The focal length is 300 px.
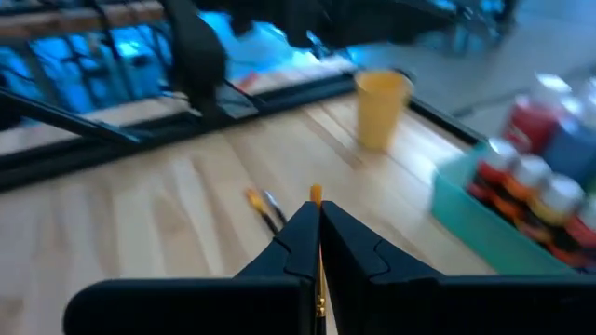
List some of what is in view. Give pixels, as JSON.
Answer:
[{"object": "thin paintbrush", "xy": [318, 270]}]

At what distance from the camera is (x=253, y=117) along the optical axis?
1.853 feet

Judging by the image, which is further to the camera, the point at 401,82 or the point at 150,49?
the point at 150,49

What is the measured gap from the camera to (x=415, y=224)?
15.02 inches

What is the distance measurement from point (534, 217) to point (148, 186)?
1.567 ft

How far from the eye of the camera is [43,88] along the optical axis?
4.175 ft

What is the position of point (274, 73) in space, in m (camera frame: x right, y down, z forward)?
(-0.050, -0.211, 0.705)

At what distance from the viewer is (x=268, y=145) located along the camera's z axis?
1.673 ft

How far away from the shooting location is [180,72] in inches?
18.28

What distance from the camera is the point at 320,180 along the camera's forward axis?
0.444 metres

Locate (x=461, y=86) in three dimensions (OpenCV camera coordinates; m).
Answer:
(1.382, -0.658, 2.513)

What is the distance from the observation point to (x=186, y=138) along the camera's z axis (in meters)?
0.521

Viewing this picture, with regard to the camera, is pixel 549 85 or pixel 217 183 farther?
pixel 217 183

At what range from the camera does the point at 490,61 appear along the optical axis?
2.883 meters

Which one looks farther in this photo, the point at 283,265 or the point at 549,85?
the point at 549,85

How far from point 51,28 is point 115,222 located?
3.815 ft

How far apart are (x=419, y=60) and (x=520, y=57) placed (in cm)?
98.3

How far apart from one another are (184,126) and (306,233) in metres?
0.489
